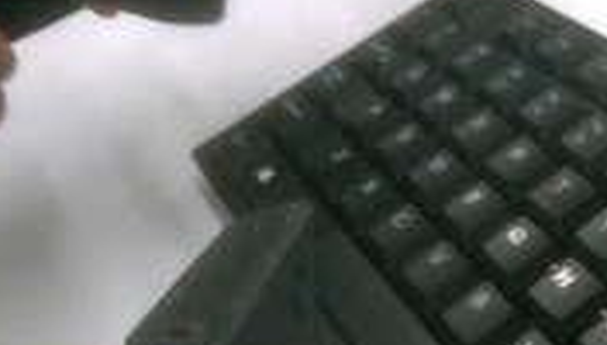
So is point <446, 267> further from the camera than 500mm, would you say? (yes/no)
No.

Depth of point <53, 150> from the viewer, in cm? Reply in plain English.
In this image, the depth of point <53, 150> is roughly 33.6cm.

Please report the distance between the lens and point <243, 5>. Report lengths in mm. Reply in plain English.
Measured from the camera, point <243, 5> is 368mm away.

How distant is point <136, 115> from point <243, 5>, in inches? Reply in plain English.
A straight line from point <243, 5> to point <136, 115> would be 3.0in long.

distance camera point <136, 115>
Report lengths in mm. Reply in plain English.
The z-distance from the camera to point <136, 115> is 332mm.

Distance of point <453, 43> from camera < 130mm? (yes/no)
No.

